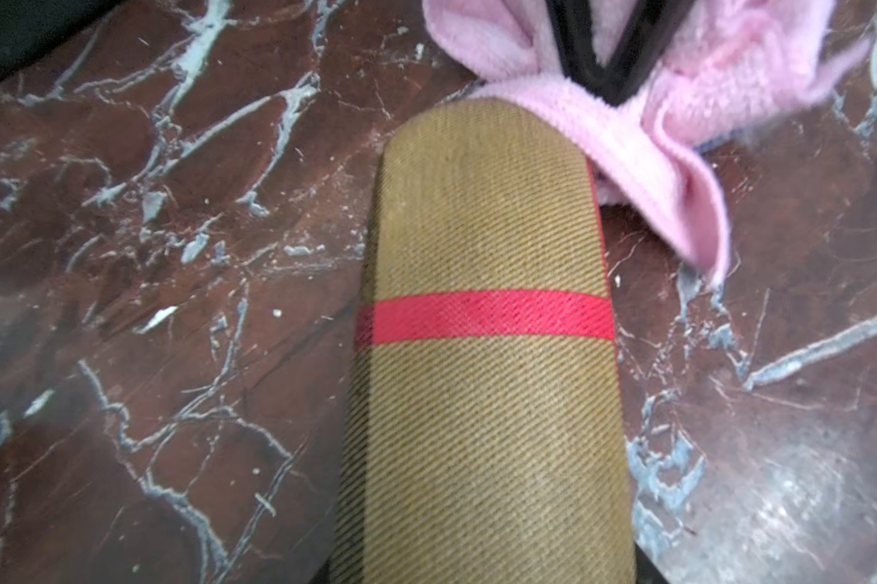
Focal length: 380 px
how far left right up down to get on the cloth at 646,147
[m] Round it.
0.05 meters right, then 0.08 meters up
Forward distance along the gripper's pointing direction, fingertips to the cloth at 646,147, in m? Round it.
Approx. 0.05 meters
